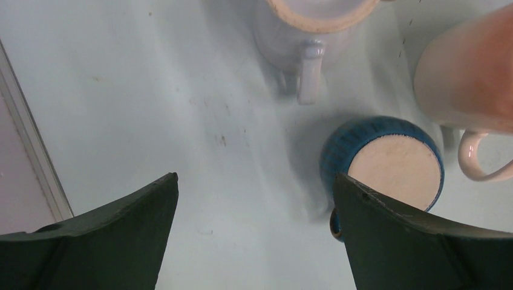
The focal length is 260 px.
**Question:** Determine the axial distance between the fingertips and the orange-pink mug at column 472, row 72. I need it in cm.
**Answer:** 5.4

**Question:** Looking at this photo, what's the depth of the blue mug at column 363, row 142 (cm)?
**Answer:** 17.5

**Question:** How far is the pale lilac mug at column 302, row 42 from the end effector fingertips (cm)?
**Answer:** 8.7

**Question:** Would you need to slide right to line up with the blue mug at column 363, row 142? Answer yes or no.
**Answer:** yes

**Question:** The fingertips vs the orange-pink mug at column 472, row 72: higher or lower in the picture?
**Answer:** lower

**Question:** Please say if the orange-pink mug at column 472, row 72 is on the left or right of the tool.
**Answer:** right

